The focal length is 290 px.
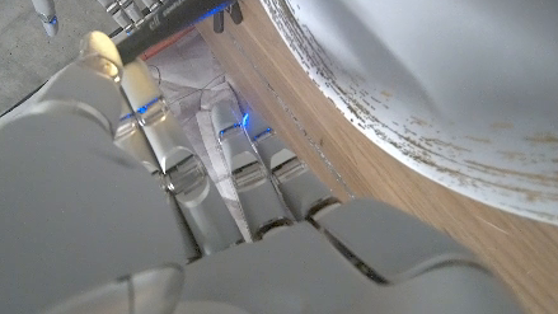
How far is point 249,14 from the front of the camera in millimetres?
312

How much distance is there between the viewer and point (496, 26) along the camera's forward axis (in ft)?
0.325

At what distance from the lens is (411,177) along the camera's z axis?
209 millimetres

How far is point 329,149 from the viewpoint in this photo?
0.330 metres

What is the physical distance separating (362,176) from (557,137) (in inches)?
7.37

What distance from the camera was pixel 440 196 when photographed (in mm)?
189

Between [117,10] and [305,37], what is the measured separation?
0.979ft

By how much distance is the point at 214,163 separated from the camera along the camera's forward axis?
0.664 meters

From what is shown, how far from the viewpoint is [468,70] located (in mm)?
116

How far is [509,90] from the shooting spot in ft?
0.354

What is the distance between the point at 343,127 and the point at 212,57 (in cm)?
59.7

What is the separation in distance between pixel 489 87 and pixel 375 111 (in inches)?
2.58

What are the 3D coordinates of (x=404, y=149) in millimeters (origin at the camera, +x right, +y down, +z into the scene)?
(62, -3, 163)

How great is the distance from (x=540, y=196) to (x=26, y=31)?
3.359ft

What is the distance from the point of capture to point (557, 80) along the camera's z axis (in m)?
0.095

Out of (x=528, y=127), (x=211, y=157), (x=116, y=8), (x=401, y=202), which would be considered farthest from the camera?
(x=211, y=157)

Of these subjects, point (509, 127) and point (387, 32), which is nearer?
point (509, 127)

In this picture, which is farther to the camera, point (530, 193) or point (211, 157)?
point (211, 157)

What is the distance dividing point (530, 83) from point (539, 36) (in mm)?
14

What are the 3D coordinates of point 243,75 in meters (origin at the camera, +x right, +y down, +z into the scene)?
(-0.071, -0.140, 0.541)

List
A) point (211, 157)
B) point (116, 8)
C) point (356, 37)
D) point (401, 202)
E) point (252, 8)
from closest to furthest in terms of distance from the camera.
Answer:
1. point (356, 37)
2. point (401, 202)
3. point (252, 8)
4. point (116, 8)
5. point (211, 157)

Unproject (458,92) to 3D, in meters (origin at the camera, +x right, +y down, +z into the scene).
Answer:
(0.066, -0.022, 0.125)

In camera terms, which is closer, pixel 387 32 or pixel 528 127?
pixel 528 127
